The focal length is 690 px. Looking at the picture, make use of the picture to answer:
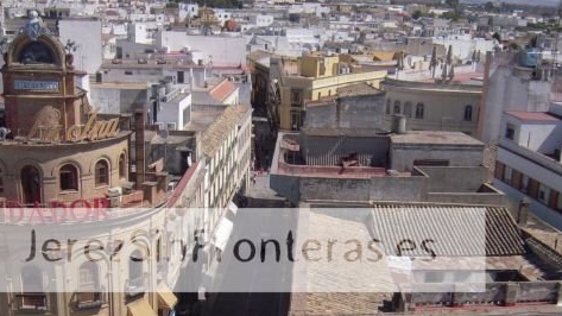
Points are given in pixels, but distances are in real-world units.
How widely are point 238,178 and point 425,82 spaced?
17726 mm

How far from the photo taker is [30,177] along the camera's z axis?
26062 mm

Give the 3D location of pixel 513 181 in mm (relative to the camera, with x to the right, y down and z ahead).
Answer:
(11999, 1201, 35492)

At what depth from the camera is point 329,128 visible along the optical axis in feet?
127

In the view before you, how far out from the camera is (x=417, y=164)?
31538 mm

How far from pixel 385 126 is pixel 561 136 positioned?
1648cm

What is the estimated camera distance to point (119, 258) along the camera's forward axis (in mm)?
25992

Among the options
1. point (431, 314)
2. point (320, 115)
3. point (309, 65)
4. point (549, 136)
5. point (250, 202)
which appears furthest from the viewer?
point (309, 65)

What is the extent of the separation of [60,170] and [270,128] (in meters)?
49.3

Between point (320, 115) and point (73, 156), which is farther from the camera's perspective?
point (320, 115)

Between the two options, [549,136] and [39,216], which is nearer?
[39,216]

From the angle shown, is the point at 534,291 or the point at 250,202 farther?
the point at 250,202

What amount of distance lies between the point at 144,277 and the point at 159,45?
5303 cm

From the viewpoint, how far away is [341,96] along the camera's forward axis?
4532 cm

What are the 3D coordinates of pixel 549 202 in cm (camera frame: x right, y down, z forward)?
(1270, 211, 3254)

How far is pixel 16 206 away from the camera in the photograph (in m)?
24.7

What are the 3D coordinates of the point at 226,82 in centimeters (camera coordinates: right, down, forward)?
(-472, -649, 5981)

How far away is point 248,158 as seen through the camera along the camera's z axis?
5924 cm

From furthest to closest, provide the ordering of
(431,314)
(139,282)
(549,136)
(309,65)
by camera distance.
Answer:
(309,65), (549,136), (139,282), (431,314)

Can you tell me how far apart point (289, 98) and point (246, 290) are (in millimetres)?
30558

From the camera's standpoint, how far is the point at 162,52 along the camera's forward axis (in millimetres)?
69206

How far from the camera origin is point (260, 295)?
3984cm

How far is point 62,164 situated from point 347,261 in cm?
1137
